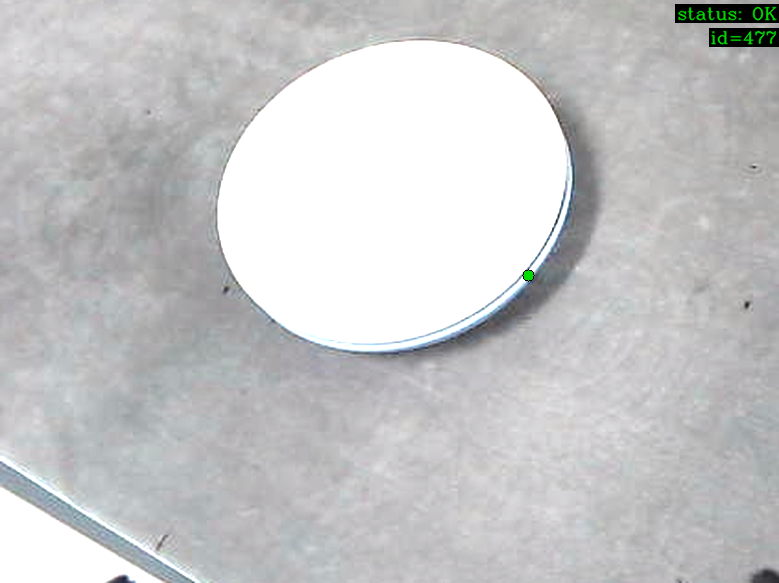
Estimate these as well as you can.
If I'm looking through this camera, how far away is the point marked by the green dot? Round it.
44 centimetres
